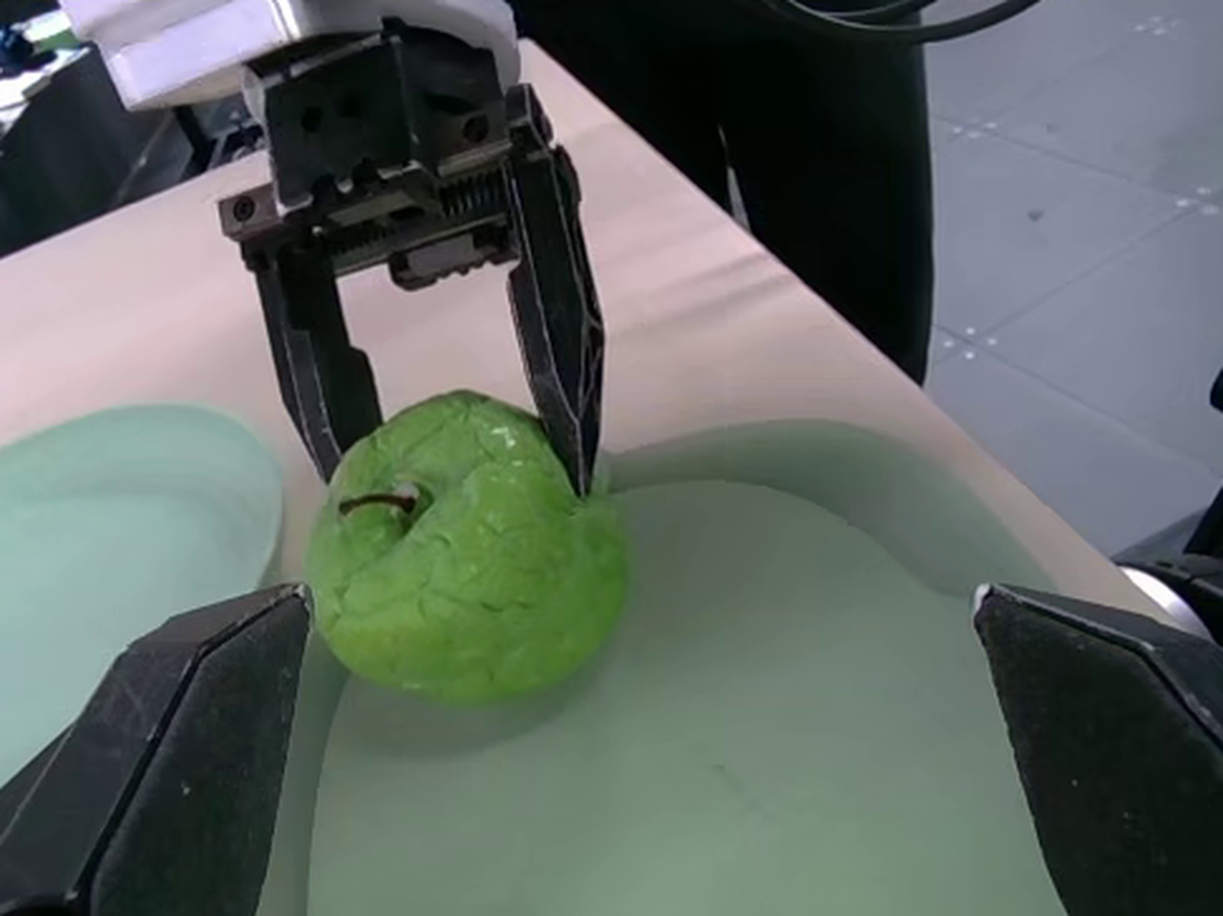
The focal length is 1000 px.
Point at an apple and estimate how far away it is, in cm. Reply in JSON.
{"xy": [466, 580], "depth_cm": 21.3}
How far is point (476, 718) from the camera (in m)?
0.254
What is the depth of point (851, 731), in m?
0.227
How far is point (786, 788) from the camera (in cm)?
22.1
